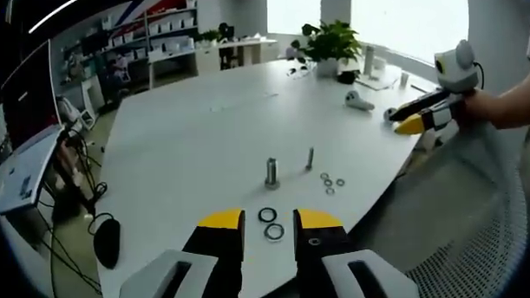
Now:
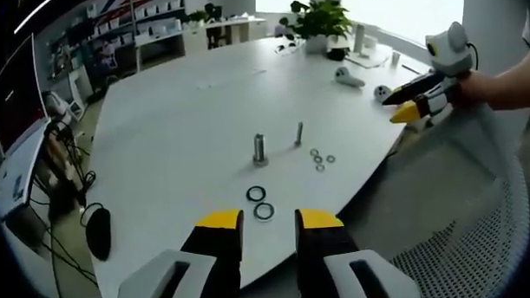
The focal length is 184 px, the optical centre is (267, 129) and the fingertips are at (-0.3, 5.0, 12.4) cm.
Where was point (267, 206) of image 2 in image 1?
[278, 227]
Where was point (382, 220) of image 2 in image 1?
[389, 240]
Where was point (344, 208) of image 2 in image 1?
[353, 229]
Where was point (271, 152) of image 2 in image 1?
[282, 175]
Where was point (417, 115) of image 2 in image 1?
[422, 128]
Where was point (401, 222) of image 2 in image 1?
[406, 242]
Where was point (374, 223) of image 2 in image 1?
[380, 245]
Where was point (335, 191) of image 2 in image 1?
[343, 213]
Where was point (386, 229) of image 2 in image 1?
[392, 249]
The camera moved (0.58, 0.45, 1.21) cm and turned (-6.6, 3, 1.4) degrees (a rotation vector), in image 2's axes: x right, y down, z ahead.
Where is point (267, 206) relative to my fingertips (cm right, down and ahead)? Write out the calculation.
Match in image 1: (278, 227)
Lens distortion: too large to triangulate
Depth ≈ 29.3 cm
Right of the camera ≈ 0.1 cm
Down from the camera ≈ 13.1 cm
From the fingertips = (right, down, depth) - fingertips = (0.1, 13.1, 29.3) - (-0.3, 5.0, 12.4) = (0.4, 8.1, 16.9) cm
Would closing now pinch that exact spot? no
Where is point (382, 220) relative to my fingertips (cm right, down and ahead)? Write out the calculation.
Match in image 1: (389, 240)
Lens distortion: too large to triangulate
Depth ≈ 23.9 cm
Right of the camera ≈ 19.7 cm
Down from the camera ≈ 15.5 cm
From the fingertips = (right, down, depth) - fingertips = (19.7, 15.5, 23.9) - (-0.3, 5.0, 12.4) = (20.0, 10.5, 11.5) cm
Would closing now pinch that exact spot? no
